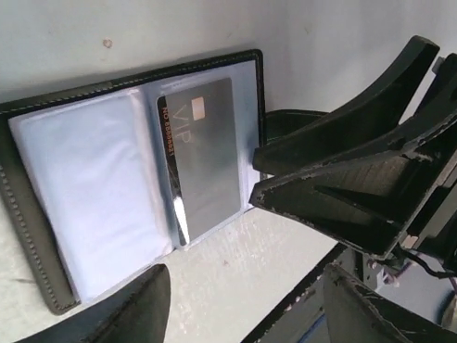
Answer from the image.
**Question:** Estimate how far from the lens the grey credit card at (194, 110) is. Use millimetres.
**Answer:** 214 mm.

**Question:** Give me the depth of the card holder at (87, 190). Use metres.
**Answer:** 0.190 m.

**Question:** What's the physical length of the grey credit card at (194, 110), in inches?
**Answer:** 3.4 in.

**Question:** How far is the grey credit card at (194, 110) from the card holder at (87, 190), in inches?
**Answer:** 2.8 in.

